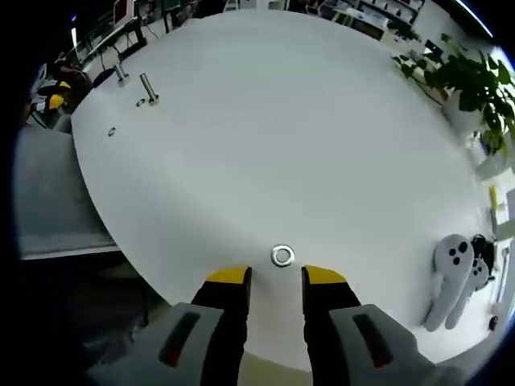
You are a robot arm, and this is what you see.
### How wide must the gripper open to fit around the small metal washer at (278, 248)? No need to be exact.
2cm

